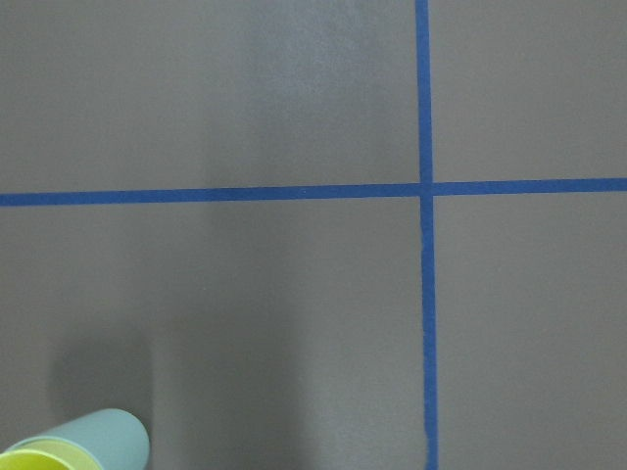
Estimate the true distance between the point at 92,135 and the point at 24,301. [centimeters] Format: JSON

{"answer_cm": 13.0}

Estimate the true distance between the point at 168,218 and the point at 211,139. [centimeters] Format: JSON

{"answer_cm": 6.7}

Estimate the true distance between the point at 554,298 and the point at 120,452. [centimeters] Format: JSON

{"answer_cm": 32.9}

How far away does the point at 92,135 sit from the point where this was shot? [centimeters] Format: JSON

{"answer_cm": 33.0}

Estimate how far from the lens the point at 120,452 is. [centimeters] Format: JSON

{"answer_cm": 28.7}

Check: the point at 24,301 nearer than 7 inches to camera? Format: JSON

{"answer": false}

